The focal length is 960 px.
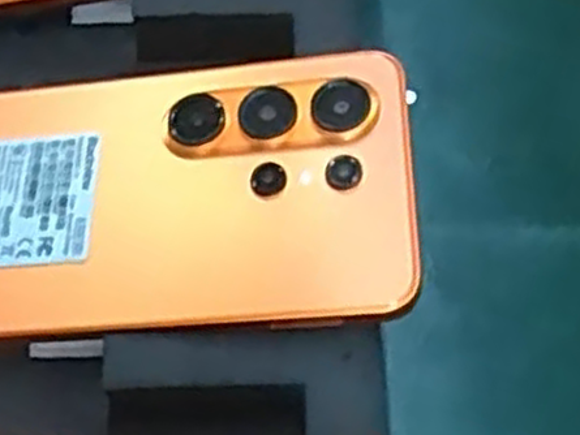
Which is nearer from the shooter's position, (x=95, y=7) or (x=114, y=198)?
(x=114, y=198)

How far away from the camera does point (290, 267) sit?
0.241 m

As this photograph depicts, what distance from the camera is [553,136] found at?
0.388 metres

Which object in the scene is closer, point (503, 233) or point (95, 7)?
point (95, 7)

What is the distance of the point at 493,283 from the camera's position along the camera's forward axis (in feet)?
1.155

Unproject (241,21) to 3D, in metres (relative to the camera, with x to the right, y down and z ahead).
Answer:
(-0.015, -0.060, 0.294)

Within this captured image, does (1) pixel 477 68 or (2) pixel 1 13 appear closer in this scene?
(2) pixel 1 13

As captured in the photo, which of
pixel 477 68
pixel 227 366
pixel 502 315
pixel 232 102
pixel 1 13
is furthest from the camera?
pixel 477 68

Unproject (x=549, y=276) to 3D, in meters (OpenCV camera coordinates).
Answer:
(0.094, 0.021, 0.356)

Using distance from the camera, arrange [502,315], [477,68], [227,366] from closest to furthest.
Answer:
[227,366] → [502,315] → [477,68]

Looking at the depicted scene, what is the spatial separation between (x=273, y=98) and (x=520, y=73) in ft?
0.565

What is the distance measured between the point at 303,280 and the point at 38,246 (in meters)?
0.073

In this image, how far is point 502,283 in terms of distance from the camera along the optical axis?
0.352 m

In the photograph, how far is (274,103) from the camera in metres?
0.264

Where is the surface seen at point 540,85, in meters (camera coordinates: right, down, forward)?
(0.103, -0.055, 0.398)

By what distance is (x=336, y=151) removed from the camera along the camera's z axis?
0.255 meters

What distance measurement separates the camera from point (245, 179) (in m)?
0.255

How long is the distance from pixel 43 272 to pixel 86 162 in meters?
0.034

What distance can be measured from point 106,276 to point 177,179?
0.033 meters

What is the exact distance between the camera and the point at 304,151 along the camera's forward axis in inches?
10.07

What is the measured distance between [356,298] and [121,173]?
7.5 centimetres

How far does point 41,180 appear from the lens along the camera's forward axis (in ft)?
0.871

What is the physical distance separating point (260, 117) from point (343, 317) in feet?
0.205
